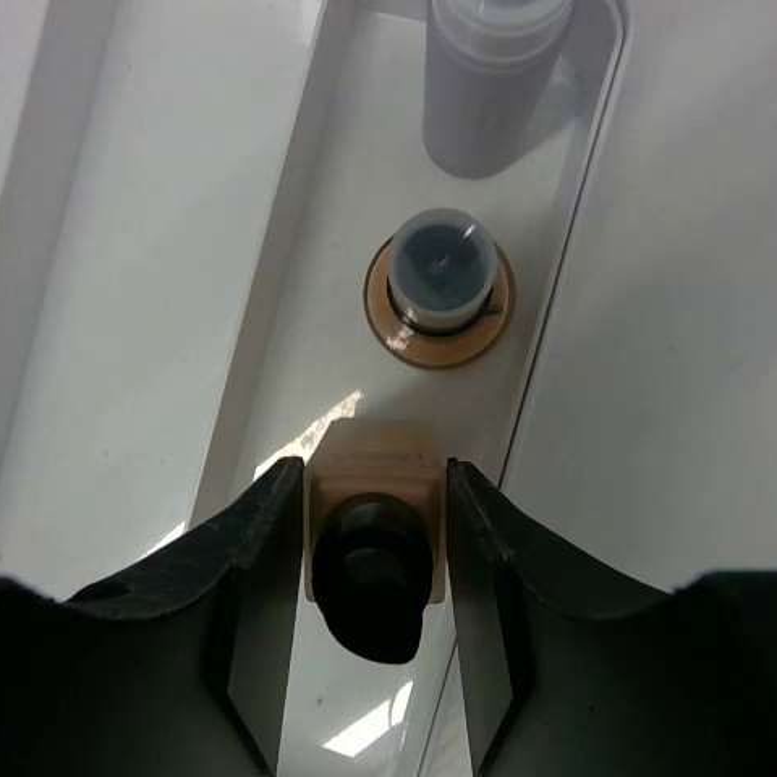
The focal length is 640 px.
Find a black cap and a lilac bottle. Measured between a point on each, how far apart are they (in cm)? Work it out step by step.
Black cap: at (371, 557), depth ≈ 11.0 cm
Lilac bottle: at (494, 49), depth ≈ 12.5 cm
Difference across the image ≈ 9.9 cm
Depth difference = 12.5 − 11.0 = 1.5 cm
Total distance = √(difference across the image² + depth difference²) = √(9.9² + 1.5²) = 10.0 cm
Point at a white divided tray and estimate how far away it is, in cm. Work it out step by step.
Pixel: (309, 365)
Edge pixels: (269, 228), (550, 301)
Size in pixels = √((550 − 269)² + (301 − 228)²) = 290 px
Actual size ≈ 9.0 cm
Depth = focal length × actual size ÷ size in pixels = 640 × 9.0 ÷ 290 = 19.9 cm
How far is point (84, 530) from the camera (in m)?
0.214
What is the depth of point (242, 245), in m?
0.208
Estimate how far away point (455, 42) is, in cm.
12.8
